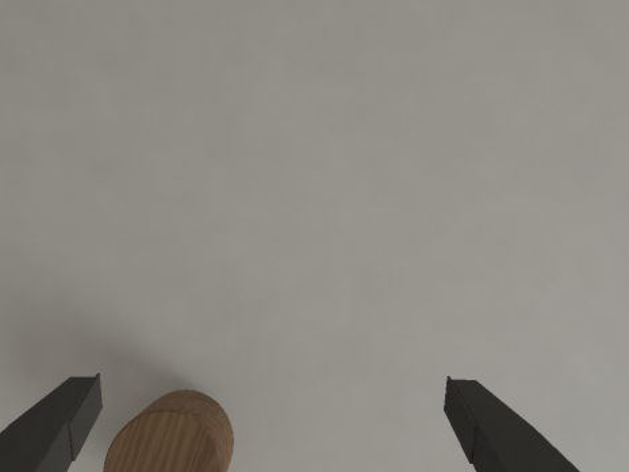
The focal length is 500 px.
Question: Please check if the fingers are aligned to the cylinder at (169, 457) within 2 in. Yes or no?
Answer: No.

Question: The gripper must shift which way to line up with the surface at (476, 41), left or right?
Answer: right

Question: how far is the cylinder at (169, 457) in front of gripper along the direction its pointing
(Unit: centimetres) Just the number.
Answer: 6.1

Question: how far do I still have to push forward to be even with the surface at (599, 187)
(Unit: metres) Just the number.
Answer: 0.147

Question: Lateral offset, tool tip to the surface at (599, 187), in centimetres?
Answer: right by 17.0

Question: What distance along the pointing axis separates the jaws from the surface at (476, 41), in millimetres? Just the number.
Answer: 184

